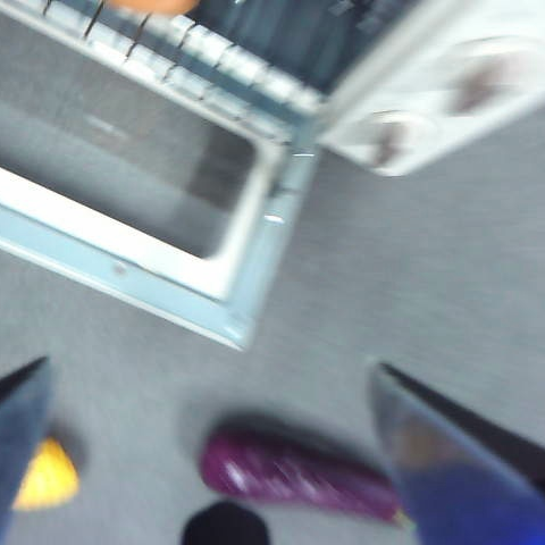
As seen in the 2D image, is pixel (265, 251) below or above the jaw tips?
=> above
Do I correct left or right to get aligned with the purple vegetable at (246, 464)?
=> right
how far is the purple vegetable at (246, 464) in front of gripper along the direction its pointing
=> 127 mm
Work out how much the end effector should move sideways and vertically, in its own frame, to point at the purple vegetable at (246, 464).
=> right by 17 mm, down by 146 mm
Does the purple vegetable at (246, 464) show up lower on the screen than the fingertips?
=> yes
